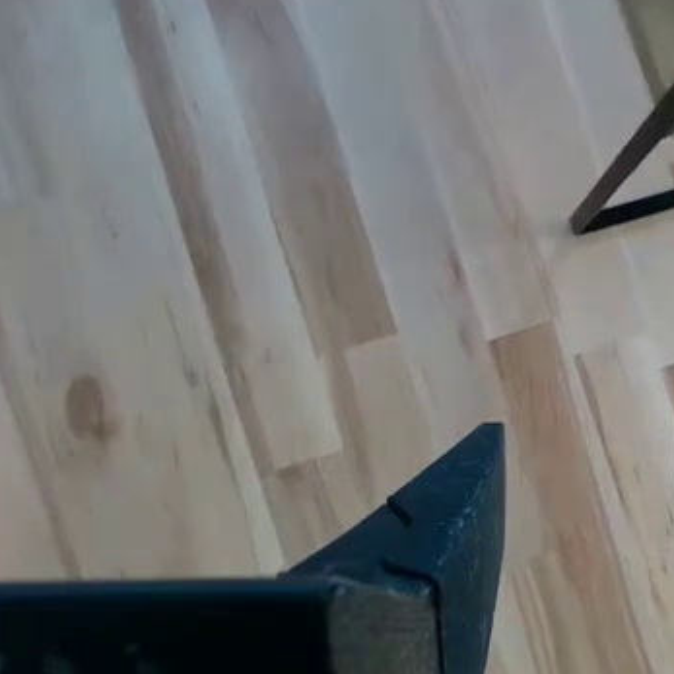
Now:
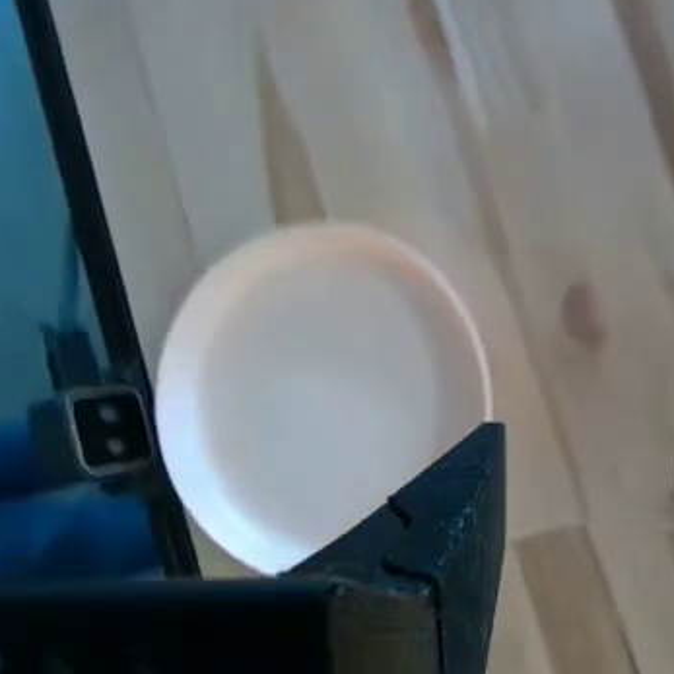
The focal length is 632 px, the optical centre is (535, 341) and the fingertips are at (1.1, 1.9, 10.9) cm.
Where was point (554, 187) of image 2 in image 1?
[64, 272]
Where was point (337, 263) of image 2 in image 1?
out of view
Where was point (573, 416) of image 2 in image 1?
[75, 517]
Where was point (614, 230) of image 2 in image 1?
[131, 320]
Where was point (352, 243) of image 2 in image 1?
out of view
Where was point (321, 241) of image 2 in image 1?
out of view
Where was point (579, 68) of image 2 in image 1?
[101, 156]
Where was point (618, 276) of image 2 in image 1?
[134, 368]
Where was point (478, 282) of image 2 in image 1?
out of view
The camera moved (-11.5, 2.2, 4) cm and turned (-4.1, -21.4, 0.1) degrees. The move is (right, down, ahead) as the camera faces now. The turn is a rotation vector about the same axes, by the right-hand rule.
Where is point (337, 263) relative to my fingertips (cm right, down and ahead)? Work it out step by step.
Same point in image 1: out of view, so can't triangulate
Depth ≈ 34.3 cm
Right of the camera = (x - centre x) * depth / focal length = (337 - 535) * 34.3 / 632 = -10.7 cm
Down from the camera = (y - centre y) * depth / focal length = (263 - 341) * 34.3 / 632 = -4.2 cm
Offset = (right, down, depth) - fingertips = (-10.7, -4.2, 34.3) - (1.1, 1.9, 10.9) = (-11.8, -6.1, 23.4) cm
Between the fingers? no
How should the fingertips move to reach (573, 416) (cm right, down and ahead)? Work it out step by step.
Same point in image 1: (75, 517)
Lens distortion: small
Corrected for the turn = (75, 517) rotated by (4.1, 21.4, -0.1) degrees = (374, 445)
Shift in x = 374 - 573 = -199 px
Pixels from centre = 374 - 535 = -161 px
Depth = (focal length * move right - pixels from centre * move ahead) / shift = (632 * (-11.5) - (-161) * 4) / (-199) = (-7268 - (-644)) / (-199) = -6624 / (-199) = 33.3 cm
Right of the camera = (x - centre x) * depth / focal length = (573 - 535) * 33.3 / 632 = 2.0 cm
Down from the camera = (y - centre y) * depth / focal length = (416 - 341) * 33.3 / 632 = 4.0 cm
Offset = (right, down, depth) - fingertips = (2.0, 4.0, 33.3) - (1.1, 1.9, 10.9) = (0.9, 2.1, 22.4) cm
Between the fingers? no
